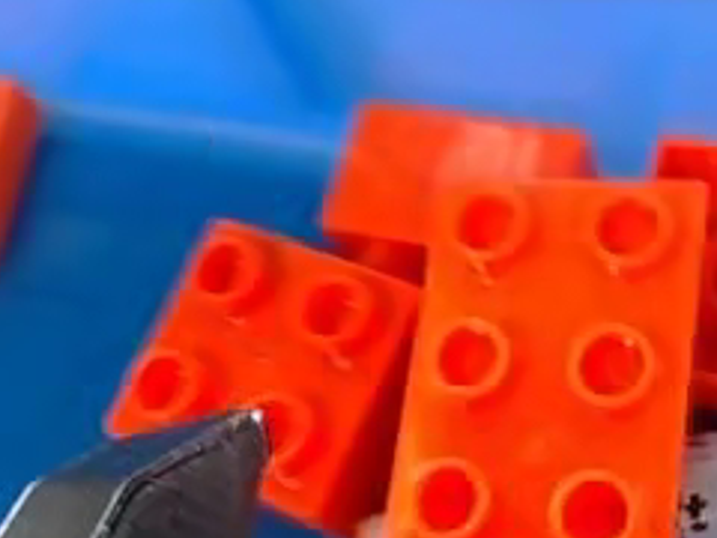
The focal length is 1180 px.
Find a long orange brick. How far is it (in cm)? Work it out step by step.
Location: (536, 458)
Edges: (394, 445), (679, 475)
Apparent size = √((679 − 394)² + (475 − 445)²) = 287 px
Real size ≈ 2.9 cm
Depth = focal length × real size / apparent size = 1180 × 2.9 / 287 = 11.9 cm
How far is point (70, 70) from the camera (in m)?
0.165
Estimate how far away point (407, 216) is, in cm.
14.2
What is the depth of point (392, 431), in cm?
13.7
